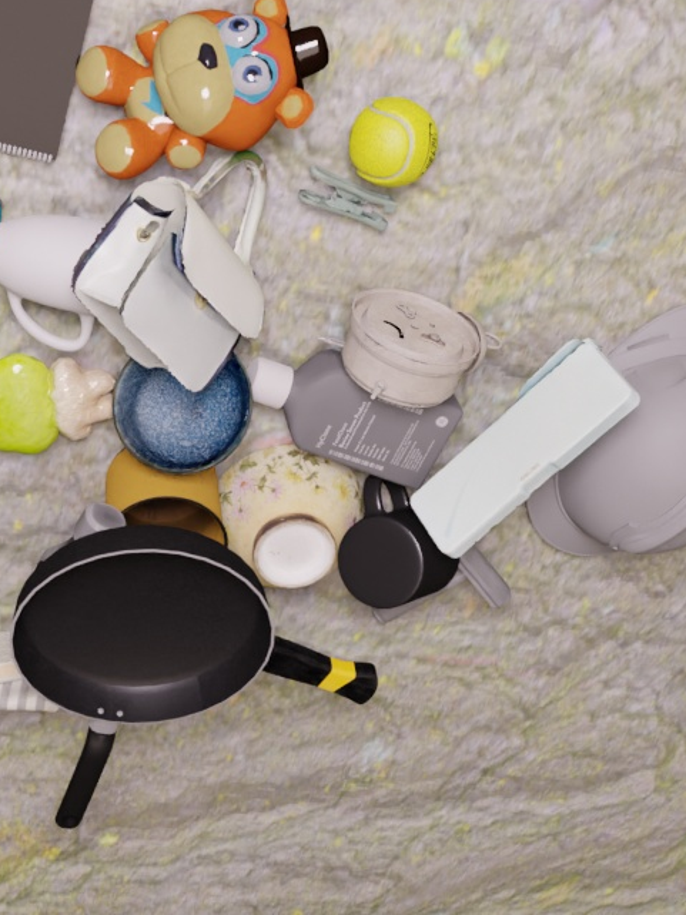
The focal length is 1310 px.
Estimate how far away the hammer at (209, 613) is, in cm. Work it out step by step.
Opposite edges: (41, 694), (373, 664)
Real size across the line of sight ≈ 27.7 cm
Apparent size = √((373 − 41)² + (694 − 664)²) = 333 px
Distance from the camera = focal length × real size ÷ apparent size = 1310 × 27.7 ÷ 333 = 109.0 cm
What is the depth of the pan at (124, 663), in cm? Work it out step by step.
Opposite edges: (55, 817), (273, 636)
Real size across the line of sight ≈ 23.1 cm
Apparent size = √((273 − 55)² + (817 − 636)²) = 283 px
Distance from the camera = focal length × real size ÷ apparent size = 1310 × 23.1 ÷ 283 = 106.9 cm
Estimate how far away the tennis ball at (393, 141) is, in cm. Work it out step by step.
Opposite edges: (393, 96), (393, 188)
Real size across the line of sight ≈ 6.8 cm
Apparent size = 188 − 96 = 92 px
Distance from the camera = focal length × real size ÷ apparent size = 1310 × 6.8 ÷ 92 = 96.8 cm
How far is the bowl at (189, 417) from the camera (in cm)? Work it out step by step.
Opposite edges: (112, 414), (250, 414)
Real size across the line of sight ≈ 11.1 cm
Apparent size = 250 − 112 = 138 px
Distance from the camera = focal length × real size ÷ apparent size = 1310 × 11.1 ÷ 138 = 105.4 cm
